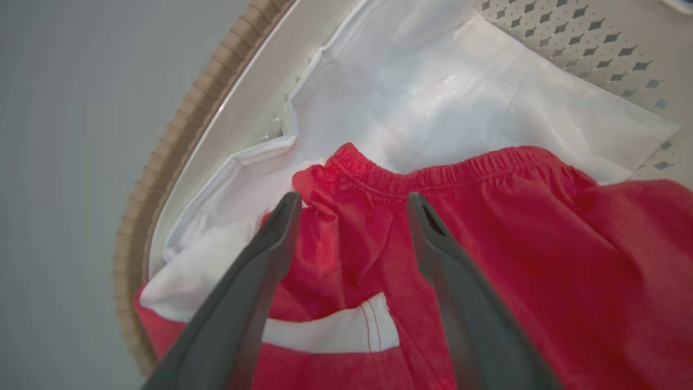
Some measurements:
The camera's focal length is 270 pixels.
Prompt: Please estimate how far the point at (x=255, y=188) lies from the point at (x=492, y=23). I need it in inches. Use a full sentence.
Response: The straight-line distance between the point at (x=255, y=188) and the point at (x=492, y=23) is 8.3 inches.

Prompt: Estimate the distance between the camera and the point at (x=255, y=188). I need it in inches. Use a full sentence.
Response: The point at (x=255, y=188) appears at a camera distance of 6.3 inches.

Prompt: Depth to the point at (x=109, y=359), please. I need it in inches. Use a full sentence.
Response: Seen from the camera, the point at (x=109, y=359) lies at a depth of 10.9 inches.

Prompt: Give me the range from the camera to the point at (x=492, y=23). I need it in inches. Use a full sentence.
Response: The distance between the lens and the point at (x=492, y=23) is 7.5 inches.

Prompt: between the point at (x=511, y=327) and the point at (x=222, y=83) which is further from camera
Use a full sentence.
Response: Seen from the camera, of the point at (x=511, y=327) and the point at (x=222, y=83) the further one is the point at (x=222, y=83).

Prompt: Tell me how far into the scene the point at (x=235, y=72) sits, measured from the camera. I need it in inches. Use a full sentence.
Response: The camera sees the point at (x=235, y=72) at a depth of 5.1 inches.

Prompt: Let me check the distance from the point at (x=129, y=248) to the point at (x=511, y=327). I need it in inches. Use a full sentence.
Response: The estimated distance from the point at (x=511, y=327) to the point at (x=129, y=248) is 5.7 inches.

